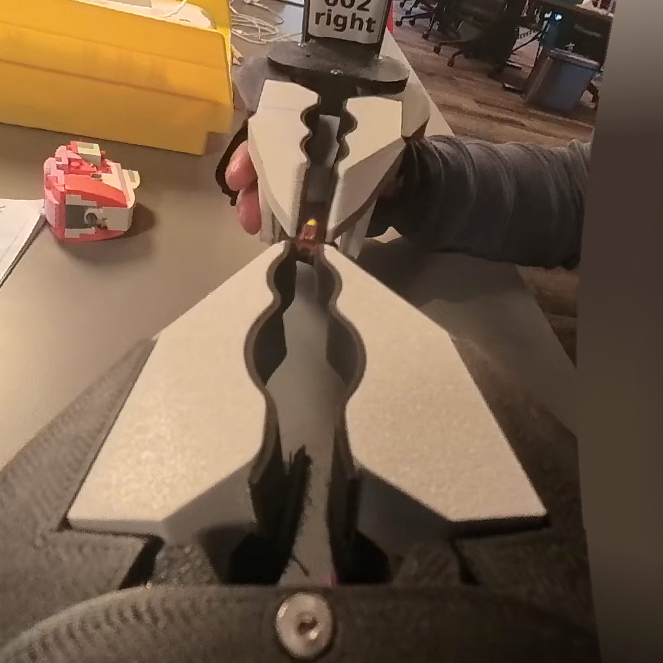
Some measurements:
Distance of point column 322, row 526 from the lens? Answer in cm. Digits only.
19.6
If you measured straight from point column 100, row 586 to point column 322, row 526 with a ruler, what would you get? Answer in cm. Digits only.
14.8
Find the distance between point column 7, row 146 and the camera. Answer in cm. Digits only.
32.6
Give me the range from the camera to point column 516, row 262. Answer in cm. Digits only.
39.4
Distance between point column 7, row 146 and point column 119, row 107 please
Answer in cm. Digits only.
8.3
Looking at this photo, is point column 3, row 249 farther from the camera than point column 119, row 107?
No
